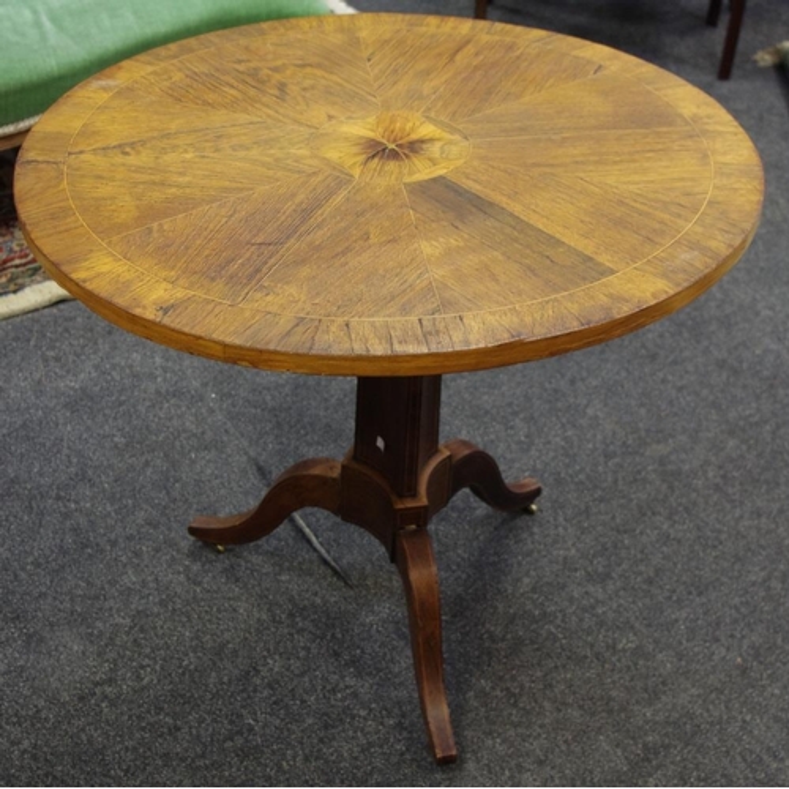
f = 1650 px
**Work out whether the table pedestal column at (392,508) or the round wooden table at (388,235) is the more distant one. Tell me briefly.**
The table pedestal column, by depth.

**please estimate depth for the curved table foot at (426,635)
Tell me briefly.**
Roughly 2.21 m.

**Could you work out the distance between the table pedestal column at (392,508) and the curved table foot at (426,635)? Tell me briefly.**
Straight line: 0.18 m.

**Range to the point at (161,286)? Tell me briefly.**
Approximately 1.82 m.

**How far from the camera would you say the point at (376,392) is? Answer in a sentence.**
That's 2.19 m.

**Camera distance of the point at (441,246)? Answer in a sentence.**
The depth is 1.88 m.

